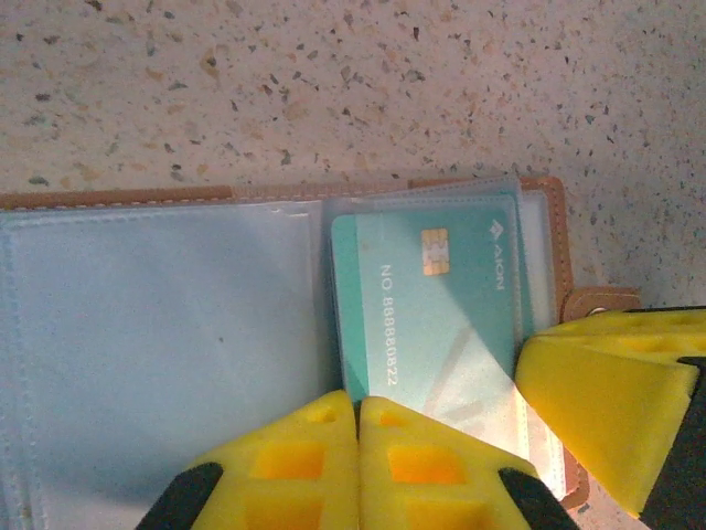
depth of the card holder @ (543, 193) relative to the spot at (335, 419), how much more
1) 24.7 centimetres 2) 5.2 centimetres 3) 11.4 centimetres 4) 53.8 centimetres
2
depth of the spot at (624, 194) relative to the teal credit card @ (437, 304), how much more
1) 5.1 centimetres 2) 7.5 centimetres
1
What is the direct line distance between the teal credit card @ (437, 304) and the card holder @ (543, 193)?
1) 5.8 centimetres 2) 11.7 centimetres
1
Calculate the distance from the spot at (295, 154) to the spot at (624, 194).
1) 12.3 centimetres 2) 5.8 centimetres 3) 55.2 centimetres 4) 26.1 centimetres
1
What distance is the spot at (206, 285) from the camera at?
1) 5.4 centimetres 2) 8.8 centimetres
2
Is the spot at (295, 154) less than 6 centimetres out from the lens?
1) Yes 2) No
2
Guess how far the spot at (270, 21) is from the lens.
1) 9.9 centimetres 2) 16.1 centimetres 3) 6.1 centimetres
1
